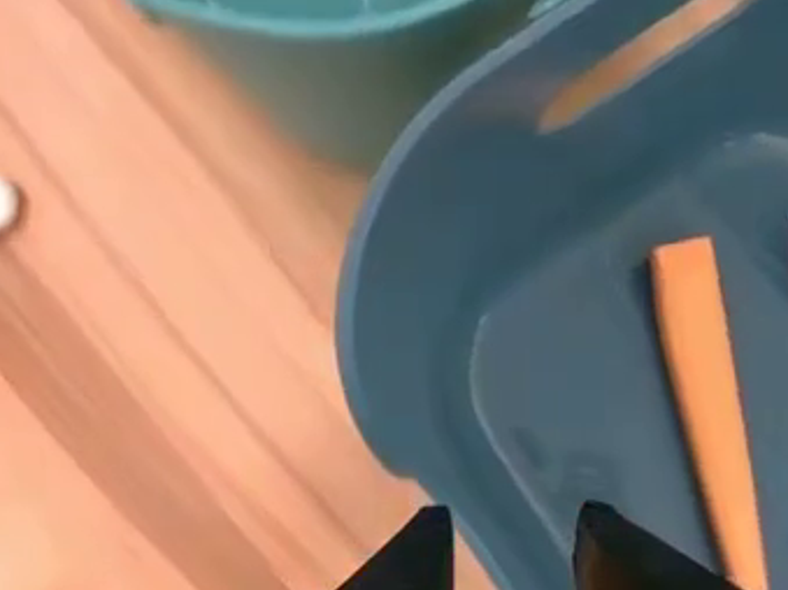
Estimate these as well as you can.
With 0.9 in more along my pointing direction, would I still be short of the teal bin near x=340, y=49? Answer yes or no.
yes
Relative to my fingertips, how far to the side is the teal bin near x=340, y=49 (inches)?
left: 1
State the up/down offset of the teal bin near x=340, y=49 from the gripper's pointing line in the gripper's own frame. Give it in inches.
up: 3
